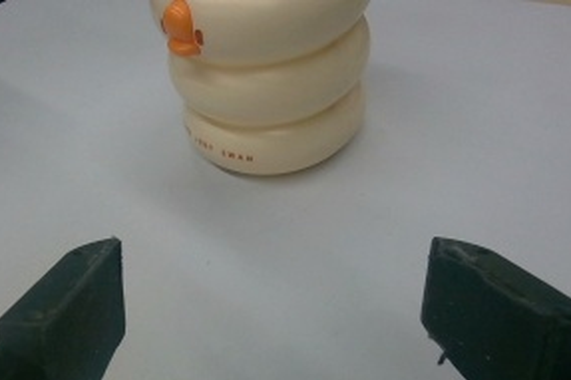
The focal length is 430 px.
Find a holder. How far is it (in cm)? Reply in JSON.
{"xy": [271, 90], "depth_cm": 18.5}
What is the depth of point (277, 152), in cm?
20.9
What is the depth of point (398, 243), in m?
0.19
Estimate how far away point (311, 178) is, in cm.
22.7
